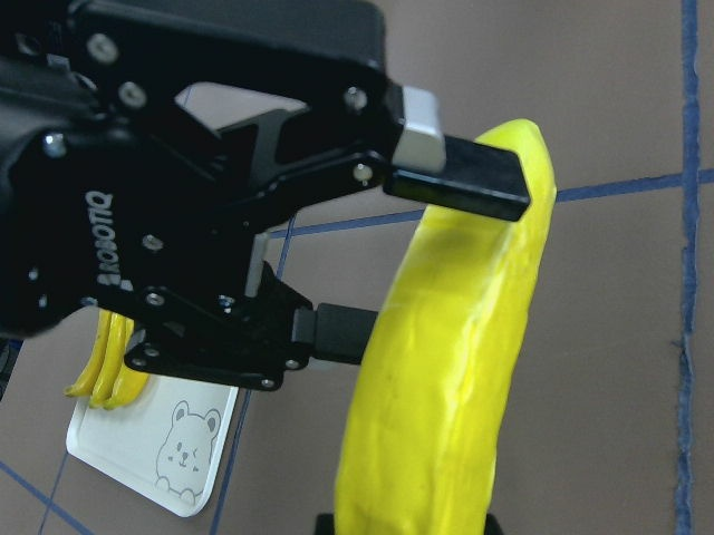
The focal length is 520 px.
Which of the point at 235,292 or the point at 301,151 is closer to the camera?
the point at 301,151

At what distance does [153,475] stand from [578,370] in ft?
1.650

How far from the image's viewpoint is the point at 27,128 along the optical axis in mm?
116

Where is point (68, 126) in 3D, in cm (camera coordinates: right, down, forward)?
(-6.6, -3.2, 11.8)

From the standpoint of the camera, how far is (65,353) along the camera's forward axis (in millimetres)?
914

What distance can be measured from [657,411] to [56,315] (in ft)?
1.024

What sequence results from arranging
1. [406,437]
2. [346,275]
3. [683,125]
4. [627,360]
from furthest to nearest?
[346,275] > [683,125] > [627,360] > [406,437]

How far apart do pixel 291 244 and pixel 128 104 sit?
1.576ft

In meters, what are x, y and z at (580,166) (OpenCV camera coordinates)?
(0.167, -0.075, 0.388)

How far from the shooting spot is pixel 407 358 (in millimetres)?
136

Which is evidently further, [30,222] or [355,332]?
[355,332]

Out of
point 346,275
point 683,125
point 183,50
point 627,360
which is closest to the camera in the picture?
point 183,50

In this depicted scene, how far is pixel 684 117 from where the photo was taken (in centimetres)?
35.0

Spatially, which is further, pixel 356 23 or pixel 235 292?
pixel 235 292

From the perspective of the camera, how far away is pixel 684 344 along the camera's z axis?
0.998ft

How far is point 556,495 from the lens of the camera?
1.055ft

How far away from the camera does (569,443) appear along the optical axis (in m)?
0.327

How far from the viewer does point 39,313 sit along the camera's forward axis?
0.473 ft

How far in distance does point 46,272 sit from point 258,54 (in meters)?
0.087

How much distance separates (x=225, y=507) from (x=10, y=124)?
48.3 cm

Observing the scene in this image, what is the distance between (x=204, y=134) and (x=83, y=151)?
0.028m

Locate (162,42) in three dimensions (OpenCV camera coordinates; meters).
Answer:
(-0.039, -0.044, 0.103)

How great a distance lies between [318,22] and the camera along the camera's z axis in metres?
0.112
